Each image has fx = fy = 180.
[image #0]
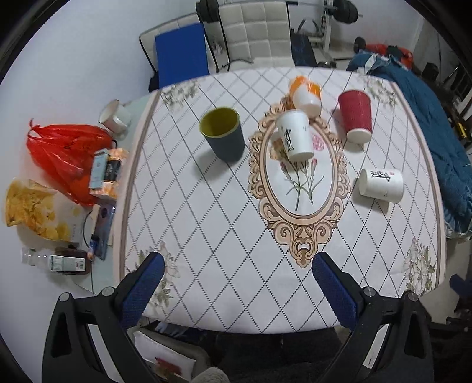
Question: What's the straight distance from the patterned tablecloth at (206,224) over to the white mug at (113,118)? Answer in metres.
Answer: 0.442

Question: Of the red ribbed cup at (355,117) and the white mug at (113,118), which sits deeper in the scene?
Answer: white mug

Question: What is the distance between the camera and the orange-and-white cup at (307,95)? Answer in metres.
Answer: 0.326

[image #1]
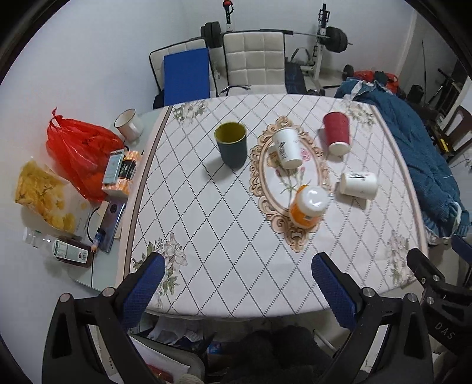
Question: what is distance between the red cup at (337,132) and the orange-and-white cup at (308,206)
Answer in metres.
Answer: 0.265

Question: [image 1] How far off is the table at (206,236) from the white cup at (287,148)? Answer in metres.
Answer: 0.283

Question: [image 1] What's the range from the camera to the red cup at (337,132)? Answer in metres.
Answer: 0.419

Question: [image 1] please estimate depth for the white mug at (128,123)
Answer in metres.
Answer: 0.501

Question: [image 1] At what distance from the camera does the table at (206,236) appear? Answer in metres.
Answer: 0.409

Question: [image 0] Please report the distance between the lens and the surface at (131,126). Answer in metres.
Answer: 0.495

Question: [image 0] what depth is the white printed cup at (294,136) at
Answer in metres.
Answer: 0.314

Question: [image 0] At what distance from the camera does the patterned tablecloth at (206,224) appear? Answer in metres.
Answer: 0.363

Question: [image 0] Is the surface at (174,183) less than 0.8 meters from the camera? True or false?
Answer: True

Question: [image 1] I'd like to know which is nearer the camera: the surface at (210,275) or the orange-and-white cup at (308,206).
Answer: orange-and-white cup at (308,206)

